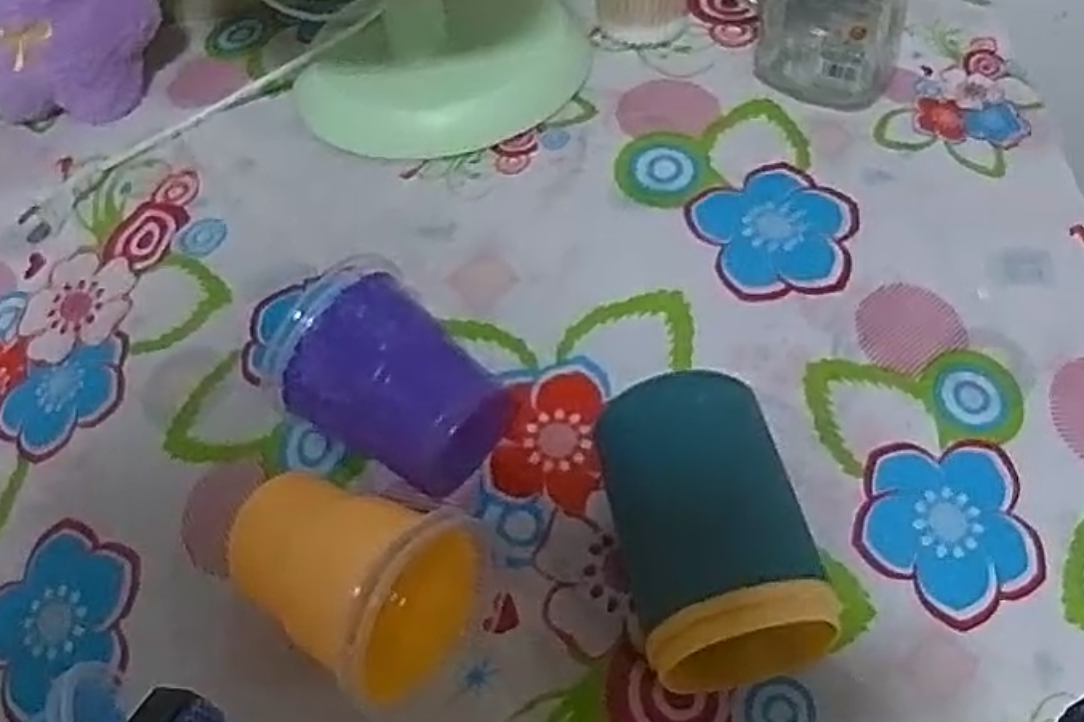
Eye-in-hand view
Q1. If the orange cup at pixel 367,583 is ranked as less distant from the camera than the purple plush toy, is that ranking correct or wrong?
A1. Correct

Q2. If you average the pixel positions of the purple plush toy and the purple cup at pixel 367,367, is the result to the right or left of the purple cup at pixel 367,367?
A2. Left

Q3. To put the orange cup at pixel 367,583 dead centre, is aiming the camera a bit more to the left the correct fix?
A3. Yes

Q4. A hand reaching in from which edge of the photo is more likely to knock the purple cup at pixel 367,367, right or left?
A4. Left

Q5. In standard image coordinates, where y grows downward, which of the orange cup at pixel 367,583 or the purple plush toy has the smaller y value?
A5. The purple plush toy

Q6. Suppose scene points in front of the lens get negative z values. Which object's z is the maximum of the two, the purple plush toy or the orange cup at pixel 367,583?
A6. The orange cup

